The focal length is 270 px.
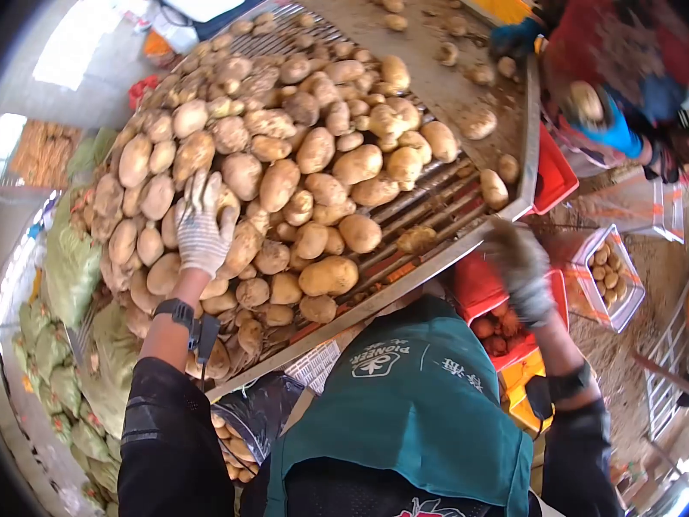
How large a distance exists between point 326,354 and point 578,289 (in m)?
1.07

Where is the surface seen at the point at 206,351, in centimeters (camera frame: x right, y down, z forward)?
(-19.5, 12.8, 31.8)

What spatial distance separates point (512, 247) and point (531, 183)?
8.24 inches

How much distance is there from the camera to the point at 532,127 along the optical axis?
1.208 ft

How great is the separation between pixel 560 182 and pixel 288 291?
0.80 metres

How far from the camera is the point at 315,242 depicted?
426 mm

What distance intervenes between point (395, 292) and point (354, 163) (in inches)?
8.81

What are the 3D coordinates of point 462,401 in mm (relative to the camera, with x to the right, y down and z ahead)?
(118, 145, 219)

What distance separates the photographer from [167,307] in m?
0.28

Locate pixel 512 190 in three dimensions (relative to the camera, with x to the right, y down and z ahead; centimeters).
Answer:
(30.5, -12.7, 40.0)

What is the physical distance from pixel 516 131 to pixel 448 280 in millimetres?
666

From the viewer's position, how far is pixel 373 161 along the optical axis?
40.8 cm

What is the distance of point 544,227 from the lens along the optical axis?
1.02 meters

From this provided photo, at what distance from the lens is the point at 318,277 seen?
1.438 ft

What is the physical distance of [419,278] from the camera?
42.8cm

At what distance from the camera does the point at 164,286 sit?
0.38 meters

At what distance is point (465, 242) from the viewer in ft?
1.33

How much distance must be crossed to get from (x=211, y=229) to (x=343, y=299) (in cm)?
27.3
